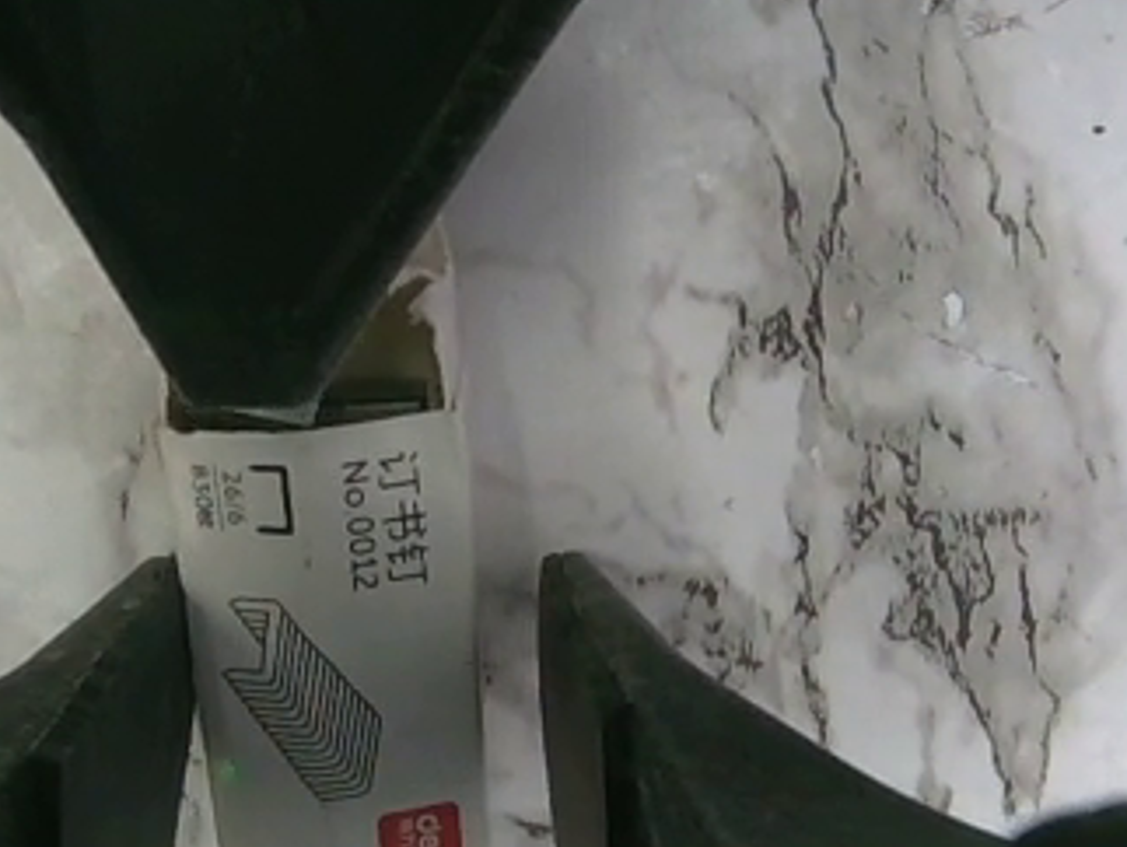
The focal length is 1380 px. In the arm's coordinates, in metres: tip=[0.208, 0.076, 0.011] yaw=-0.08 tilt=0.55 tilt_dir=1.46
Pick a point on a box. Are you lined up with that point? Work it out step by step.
Box: pixel (327, 554)
Going straight down, the gripper lands at: (373, 585)
Gap right in the picture ≈ -0.004 m
Gap up in the picture ≈ 0.012 m
Picture right, in the arm's axes = (cos(yaw), sin(yaw)) = (cos(-0.08), sin(-0.08)) = (0.997, -0.080)
Picture up, in the arm's axes = (-sin(yaw), cos(yaw)) = (0.080, 0.997)
Move = gap right · picture right + gap up · picture up = -0.004 · (0.997, -0.080) + 0.012 · (0.080, 0.997) = (-0.003, 0.012) m
Goal = tip + move = (0.208, 0.076) + (-0.003, 0.012) = (0.205, 0.088) m
Distance to move = √((-0.003)² + 0.012²) = 0.012 m
Lined up (within 0.02 m)? 0.012 < 0.02, so yes
